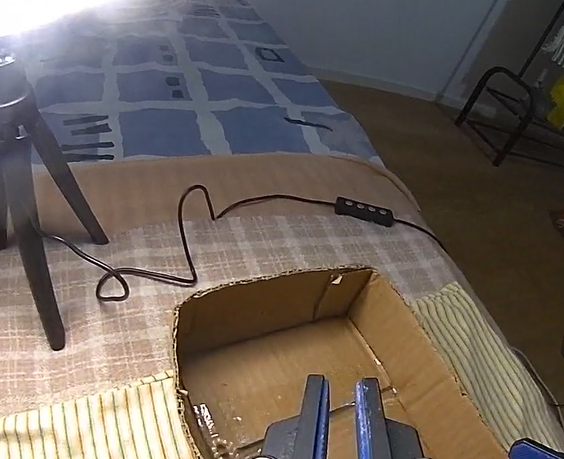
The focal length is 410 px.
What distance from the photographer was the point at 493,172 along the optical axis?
1527 mm

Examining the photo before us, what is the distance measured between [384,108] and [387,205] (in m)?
1.285

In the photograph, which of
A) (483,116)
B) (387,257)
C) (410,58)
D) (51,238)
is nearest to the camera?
(51,238)

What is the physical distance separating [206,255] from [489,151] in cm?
170.7

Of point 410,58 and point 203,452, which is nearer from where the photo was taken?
point 203,452

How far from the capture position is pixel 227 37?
877 millimetres

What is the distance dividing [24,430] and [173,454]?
10.5 cm

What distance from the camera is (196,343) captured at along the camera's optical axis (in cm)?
27.6

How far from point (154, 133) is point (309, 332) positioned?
0.345m

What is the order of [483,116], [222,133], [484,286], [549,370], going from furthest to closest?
[483,116] > [484,286] > [549,370] > [222,133]

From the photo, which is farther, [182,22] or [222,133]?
[182,22]

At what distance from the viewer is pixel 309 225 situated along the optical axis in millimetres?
425

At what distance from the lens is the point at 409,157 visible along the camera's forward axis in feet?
4.547

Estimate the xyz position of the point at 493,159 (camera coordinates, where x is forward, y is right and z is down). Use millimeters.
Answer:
(1630, 926, -339)

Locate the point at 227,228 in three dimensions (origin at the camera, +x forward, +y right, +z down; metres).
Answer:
(0.394, -0.053, -0.002)

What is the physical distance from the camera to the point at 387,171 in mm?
565

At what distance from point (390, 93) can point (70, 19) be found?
145.4cm

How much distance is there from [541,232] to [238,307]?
1.425 m

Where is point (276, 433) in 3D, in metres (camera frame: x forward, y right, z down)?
(0.090, -0.002, 0.049)

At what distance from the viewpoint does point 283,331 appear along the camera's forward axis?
314mm

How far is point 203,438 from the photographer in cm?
22.4

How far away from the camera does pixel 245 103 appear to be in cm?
63.8
